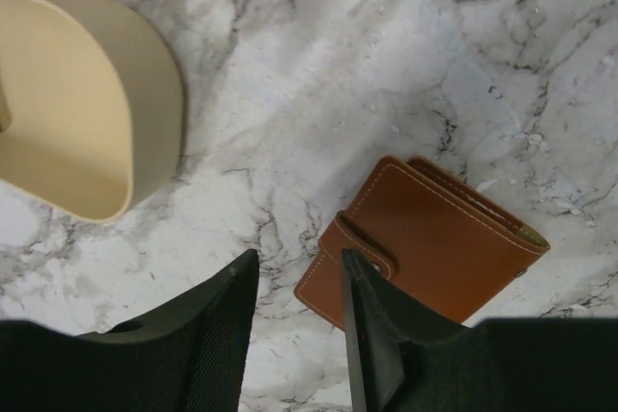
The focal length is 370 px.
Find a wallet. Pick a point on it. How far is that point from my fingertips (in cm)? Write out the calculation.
Where the fingertips would meet: pixel (299, 257), depth ≈ 14.9 cm
Wallet: pixel (444, 244), depth ≈ 16.1 cm
Forward = object depth - fingertip depth = 16.1 - 14.9 = 1.2 cm
Right of the fingertips ≈ 6.2 cm
Down from the fingertips ≈ -0.4 cm
Total distance = √(forward² + right² + down²) = √(1.2² + 6.2² + (-0.4)²) = 6.3 cm
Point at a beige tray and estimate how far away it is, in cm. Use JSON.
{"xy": [85, 150], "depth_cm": 21.8}
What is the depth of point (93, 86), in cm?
19.6
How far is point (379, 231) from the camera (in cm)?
16.9
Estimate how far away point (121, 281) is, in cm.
28.1
